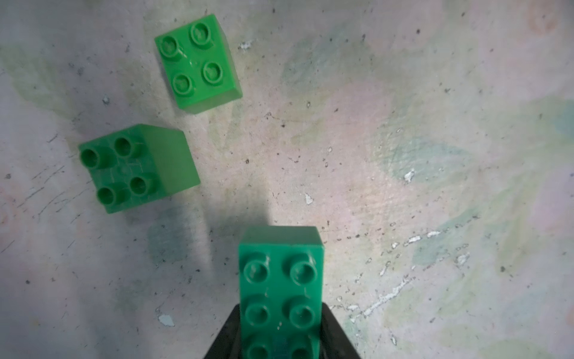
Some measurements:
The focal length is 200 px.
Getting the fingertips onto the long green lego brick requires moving 0.0 cm to the right, 2.6 cm up and 1.2 cm back.
